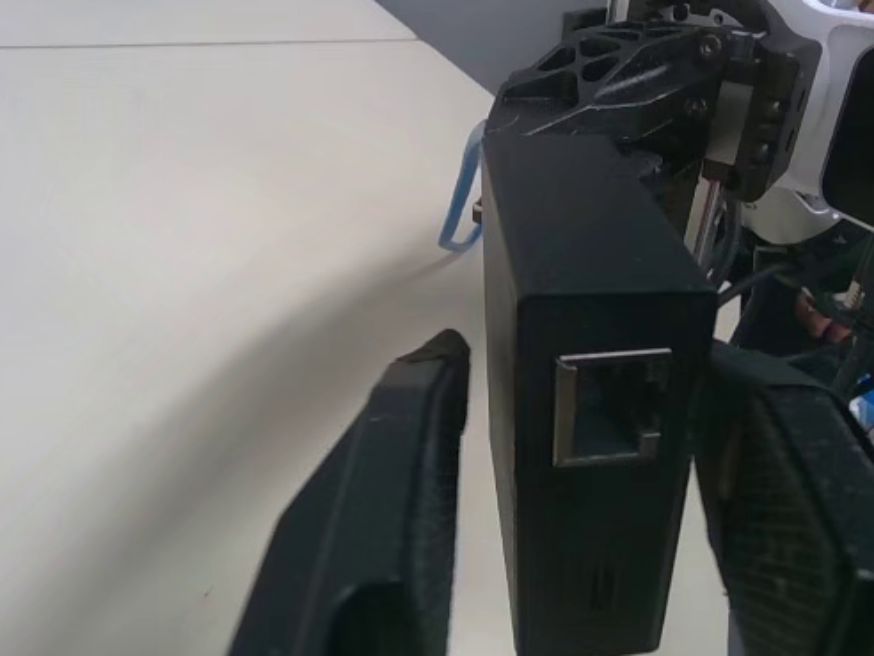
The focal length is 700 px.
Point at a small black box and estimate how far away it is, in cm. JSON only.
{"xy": [590, 386], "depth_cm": 8.0}
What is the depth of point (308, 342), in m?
0.269
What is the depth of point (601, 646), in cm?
10.3
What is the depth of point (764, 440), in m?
0.074
